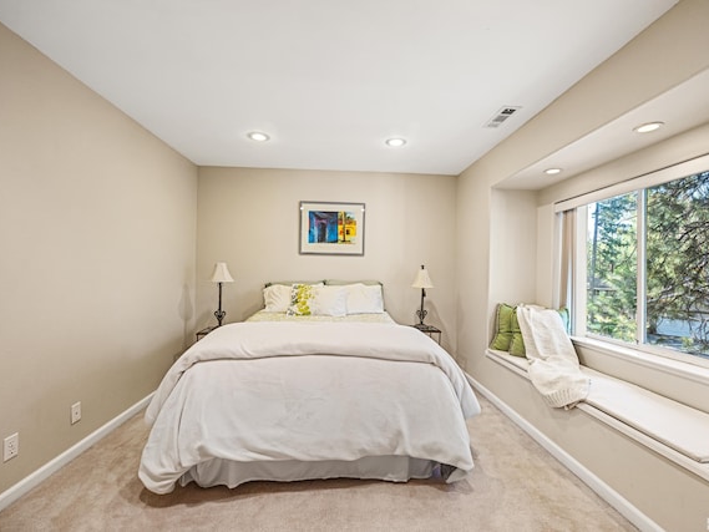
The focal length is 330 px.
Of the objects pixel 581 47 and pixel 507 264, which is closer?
pixel 581 47

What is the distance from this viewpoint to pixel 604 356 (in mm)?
2372

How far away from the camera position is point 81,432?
84.1 inches

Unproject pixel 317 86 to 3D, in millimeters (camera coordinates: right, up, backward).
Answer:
(-238, 1149, -2110)

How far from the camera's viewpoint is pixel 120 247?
249 centimetres

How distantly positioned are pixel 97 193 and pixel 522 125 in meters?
3.15

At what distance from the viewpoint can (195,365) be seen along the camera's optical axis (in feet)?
5.81

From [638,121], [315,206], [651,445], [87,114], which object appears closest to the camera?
[651,445]

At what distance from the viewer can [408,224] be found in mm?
3977

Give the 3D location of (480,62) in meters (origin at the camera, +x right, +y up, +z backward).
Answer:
(0.71, 1.14, -1.83)

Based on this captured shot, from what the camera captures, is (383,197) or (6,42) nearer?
(6,42)

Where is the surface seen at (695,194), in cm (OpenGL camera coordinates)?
(203, 42, -191)

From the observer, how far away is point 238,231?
3859mm

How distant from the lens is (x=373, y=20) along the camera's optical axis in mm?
1552

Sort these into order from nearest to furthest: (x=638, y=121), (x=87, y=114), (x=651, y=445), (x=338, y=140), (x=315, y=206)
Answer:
1. (x=651, y=445)
2. (x=638, y=121)
3. (x=87, y=114)
4. (x=338, y=140)
5. (x=315, y=206)

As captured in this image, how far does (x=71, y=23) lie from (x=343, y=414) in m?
2.38

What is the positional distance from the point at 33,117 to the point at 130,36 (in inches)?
27.1

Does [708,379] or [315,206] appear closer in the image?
[708,379]

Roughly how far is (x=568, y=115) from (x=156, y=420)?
2.98 metres

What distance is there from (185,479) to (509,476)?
1820mm

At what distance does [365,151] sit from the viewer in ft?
10.6

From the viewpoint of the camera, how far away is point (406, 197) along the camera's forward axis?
397 cm

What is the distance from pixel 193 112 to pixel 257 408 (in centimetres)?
218
